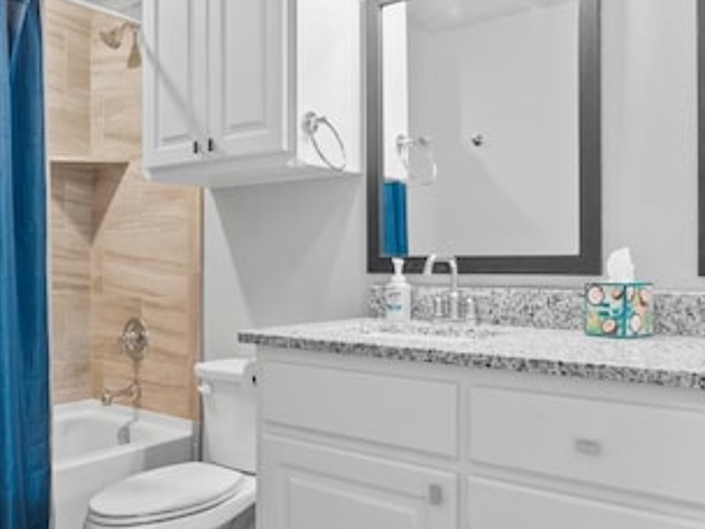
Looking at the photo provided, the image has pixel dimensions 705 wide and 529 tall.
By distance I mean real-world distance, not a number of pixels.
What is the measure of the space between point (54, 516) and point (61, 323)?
1.04 metres

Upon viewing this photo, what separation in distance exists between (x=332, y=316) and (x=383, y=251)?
0.30 metres

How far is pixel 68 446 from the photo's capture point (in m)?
3.05

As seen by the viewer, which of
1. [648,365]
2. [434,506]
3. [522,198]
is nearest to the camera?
[648,365]

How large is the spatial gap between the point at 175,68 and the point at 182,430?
1375mm

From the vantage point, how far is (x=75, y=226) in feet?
10.7

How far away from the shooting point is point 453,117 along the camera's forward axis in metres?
2.05

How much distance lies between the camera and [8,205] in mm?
2192

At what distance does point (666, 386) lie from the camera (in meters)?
1.14

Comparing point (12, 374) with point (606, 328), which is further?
point (12, 374)

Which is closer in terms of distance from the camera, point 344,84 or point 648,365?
point 648,365

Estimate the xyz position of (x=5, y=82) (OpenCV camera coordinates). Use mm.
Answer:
(-1046, -548, 2219)

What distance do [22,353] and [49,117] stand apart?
1.25 meters

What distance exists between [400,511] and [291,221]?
1.21 metres

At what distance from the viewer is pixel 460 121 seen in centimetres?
204

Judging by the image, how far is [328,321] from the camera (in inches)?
90.7

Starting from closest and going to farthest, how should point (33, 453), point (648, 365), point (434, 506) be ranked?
point (648, 365) → point (434, 506) → point (33, 453)

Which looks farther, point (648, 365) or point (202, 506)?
point (202, 506)

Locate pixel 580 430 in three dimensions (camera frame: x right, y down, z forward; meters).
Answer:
(0.41, 0.30, 1.23)

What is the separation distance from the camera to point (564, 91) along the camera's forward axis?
1828 mm

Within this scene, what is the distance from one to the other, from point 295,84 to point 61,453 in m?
1.96

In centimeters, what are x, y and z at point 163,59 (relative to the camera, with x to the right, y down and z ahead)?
(-61, -67, 238)

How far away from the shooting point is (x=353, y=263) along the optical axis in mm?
2269
